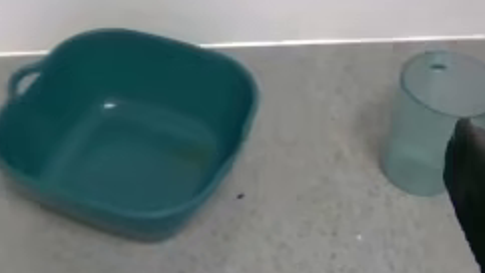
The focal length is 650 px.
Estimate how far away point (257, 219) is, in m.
0.590
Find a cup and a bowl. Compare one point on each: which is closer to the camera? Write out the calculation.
Cup: pixel (451, 89), depth ≈ 57.2 cm
Bowl: pixel (117, 135), depth ≈ 66.2 cm
Depths: 57.2 < 66.2
Closer to the camera: cup
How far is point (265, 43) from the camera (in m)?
0.757
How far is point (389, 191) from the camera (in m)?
0.607
